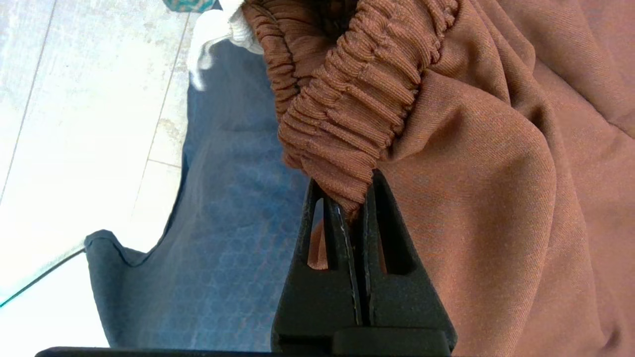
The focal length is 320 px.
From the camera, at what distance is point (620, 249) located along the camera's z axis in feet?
0.65

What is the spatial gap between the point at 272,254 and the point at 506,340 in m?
0.11

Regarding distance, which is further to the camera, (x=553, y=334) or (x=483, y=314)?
(x=553, y=334)

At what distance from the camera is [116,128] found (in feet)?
1.99

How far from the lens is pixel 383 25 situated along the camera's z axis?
0.11 m

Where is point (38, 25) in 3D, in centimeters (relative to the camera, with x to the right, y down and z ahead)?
(-47.3, -27.2, 54.2)

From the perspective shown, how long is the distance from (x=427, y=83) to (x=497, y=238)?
0.07 metres

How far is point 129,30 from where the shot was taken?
593 millimetres

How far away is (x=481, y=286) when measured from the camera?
13.3cm

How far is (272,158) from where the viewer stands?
16.9 cm

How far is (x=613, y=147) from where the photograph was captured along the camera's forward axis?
17.2cm

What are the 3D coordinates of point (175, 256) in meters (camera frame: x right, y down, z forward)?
(-0.090, 0.045, 0.203)

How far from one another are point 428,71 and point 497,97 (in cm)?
3.1

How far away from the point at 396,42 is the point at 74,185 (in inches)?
26.83

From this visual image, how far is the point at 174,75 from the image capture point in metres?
0.63

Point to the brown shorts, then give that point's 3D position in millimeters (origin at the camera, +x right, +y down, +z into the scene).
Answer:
[496, 174], at (66, -4, 118)

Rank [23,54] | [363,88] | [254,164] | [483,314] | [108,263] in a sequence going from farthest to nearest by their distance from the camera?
1. [23,54]
2. [108,263]
3. [254,164]
4. [483,314]
5. [363,88]

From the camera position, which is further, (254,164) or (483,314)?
(254,164)
